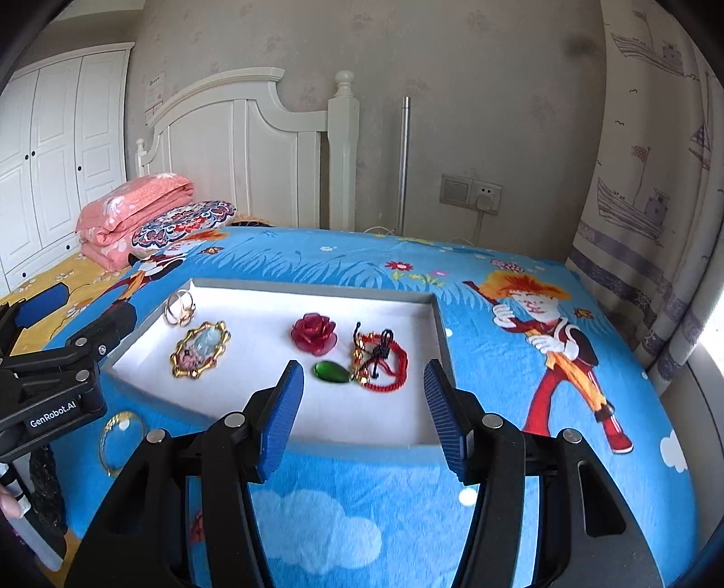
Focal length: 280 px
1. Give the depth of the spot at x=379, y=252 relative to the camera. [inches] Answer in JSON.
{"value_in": 17.9}
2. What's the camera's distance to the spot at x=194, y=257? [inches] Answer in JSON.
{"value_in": 16.8}
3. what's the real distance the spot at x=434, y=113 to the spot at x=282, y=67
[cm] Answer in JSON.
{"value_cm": 58.7}
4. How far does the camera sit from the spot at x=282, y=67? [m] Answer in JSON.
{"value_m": 0.714}
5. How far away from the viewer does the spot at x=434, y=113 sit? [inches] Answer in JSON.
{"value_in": 25.5}
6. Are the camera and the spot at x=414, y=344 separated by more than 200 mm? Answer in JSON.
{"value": true}
